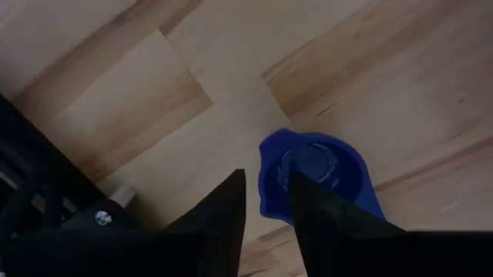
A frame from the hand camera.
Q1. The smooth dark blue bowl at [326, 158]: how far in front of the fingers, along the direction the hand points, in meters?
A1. 0.025

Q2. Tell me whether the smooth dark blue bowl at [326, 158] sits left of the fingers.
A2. no

